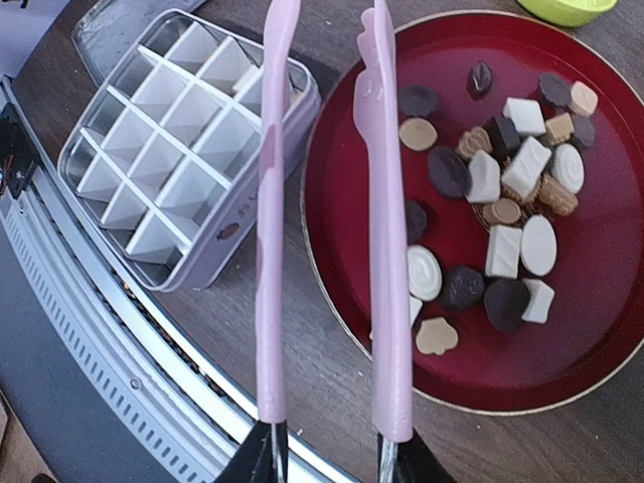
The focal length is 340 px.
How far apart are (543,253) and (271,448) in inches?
8.11

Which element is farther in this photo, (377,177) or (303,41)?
(303,41)

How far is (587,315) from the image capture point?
0.200 meters

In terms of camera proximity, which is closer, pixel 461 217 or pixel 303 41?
pixel 461 217

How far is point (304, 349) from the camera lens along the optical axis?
9.43 inches

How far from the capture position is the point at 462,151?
214 millimetres

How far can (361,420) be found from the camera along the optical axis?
8.90 inches

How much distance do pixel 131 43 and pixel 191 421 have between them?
1.317ft

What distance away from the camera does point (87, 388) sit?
0.881 ft

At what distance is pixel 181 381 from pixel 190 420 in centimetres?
3.6

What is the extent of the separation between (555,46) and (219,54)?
275mm

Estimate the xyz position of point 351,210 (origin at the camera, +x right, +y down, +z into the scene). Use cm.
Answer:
(1.7, -2.0, 24.0)

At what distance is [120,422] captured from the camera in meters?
0.258

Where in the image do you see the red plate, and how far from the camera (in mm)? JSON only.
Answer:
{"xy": [594, 352], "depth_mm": 195}

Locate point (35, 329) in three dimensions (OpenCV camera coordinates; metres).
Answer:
(-0.344, 0.107, 0.291)

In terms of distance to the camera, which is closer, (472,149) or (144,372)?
(472,149)

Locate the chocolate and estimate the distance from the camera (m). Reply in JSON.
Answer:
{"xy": [538, 245], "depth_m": 0.198}

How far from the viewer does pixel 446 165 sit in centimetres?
21.3

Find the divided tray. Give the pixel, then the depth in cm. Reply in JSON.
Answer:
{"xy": [227, 235], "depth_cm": 23.3}

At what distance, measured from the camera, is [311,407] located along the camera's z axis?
0.767ft
